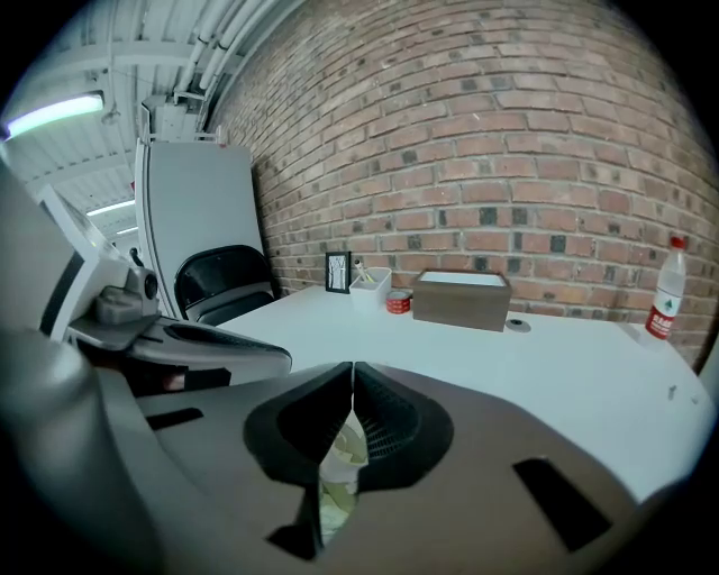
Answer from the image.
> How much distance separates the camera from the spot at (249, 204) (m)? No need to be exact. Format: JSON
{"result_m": 0.71}
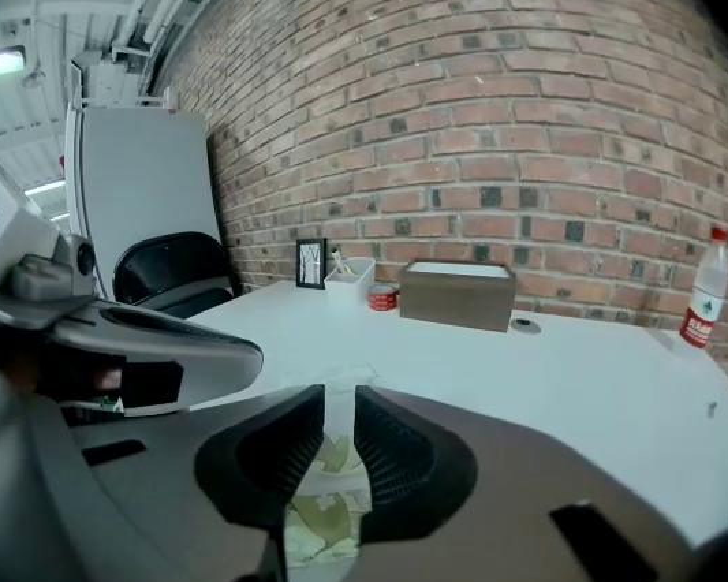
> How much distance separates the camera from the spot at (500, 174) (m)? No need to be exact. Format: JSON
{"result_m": 0.34}
